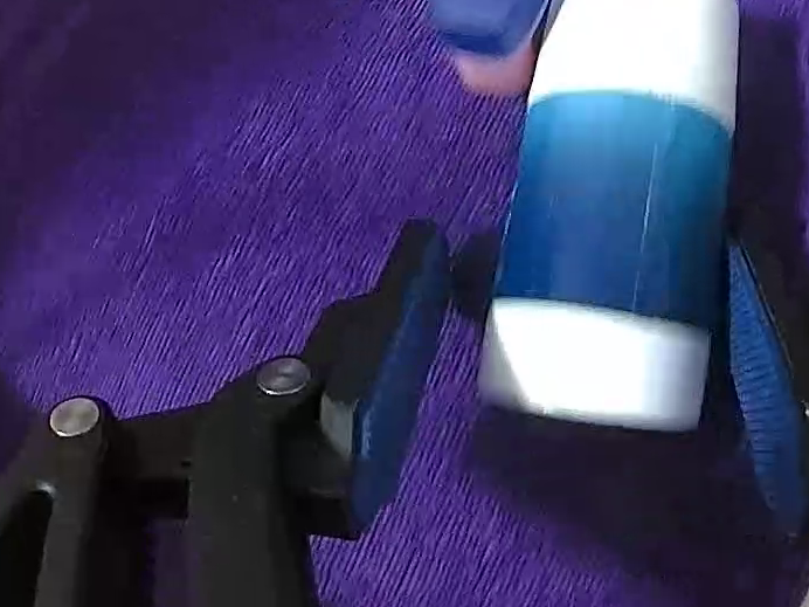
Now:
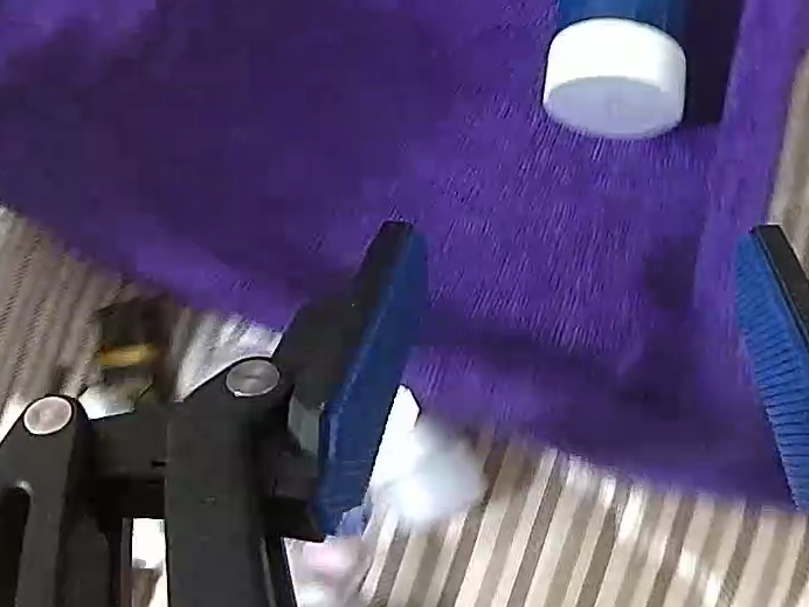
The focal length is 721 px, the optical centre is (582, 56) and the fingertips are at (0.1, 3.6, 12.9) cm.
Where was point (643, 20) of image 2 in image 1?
[644, 308]
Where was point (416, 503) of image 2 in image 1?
out of view
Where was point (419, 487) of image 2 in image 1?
out of view
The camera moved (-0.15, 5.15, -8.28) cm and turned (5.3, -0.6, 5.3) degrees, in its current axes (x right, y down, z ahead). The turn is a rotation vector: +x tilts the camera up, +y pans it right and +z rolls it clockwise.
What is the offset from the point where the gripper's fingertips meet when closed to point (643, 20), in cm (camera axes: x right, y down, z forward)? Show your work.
In image 1: (644, 308)
Lens distortion: small
Without the rotation = (644, 308) rotated by (-5.3, 0.6, -5.3) degrees = (681, 378)
Disparity in y = 378 - 20 = 358 px
Pixels from centre = 378 - 56 = 322 px
Depth = (focal length * move down - pixels from centre * move ahead) / disparity = (721 * 5.15 - 322 * (-8.28)) / 358 = (3713.15 - (-2666.16)) / 358 = 6379.31 / 358 = 17.8 cm
Right of the camera = (x - centre x) * depth / focal length = (643 - 582) * 17.8 / 721 = 1.5 cm
Down from the camera = (y - centre y) * depth / focal length = (20 - 56) * 17.8 / 721 = -0.9 cm
From the fingertips = (right, down, depth) - fingertips = (1.5, -0.9, 17.8) - (0.1, 3.6, 12.9) = (1.4, -4.5, 4.9) cm
Is that point where the fingertips would close? no
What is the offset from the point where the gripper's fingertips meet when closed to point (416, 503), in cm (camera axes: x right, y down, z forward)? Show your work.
In image 1: out of view, so can't triangulate
Estimated depth: about 13.9 cm
Right of the camera: about -3.8 cm
Down from the camera: about 10.3 cm
From the fingertips = (right, down, depth) - fingertips = (-3.8, 10.3, 13.9) - (0.1, 3.6, 12.9) = (-3.9, 6.7, 1.0) cm
Is that point where the fingertips would close? no
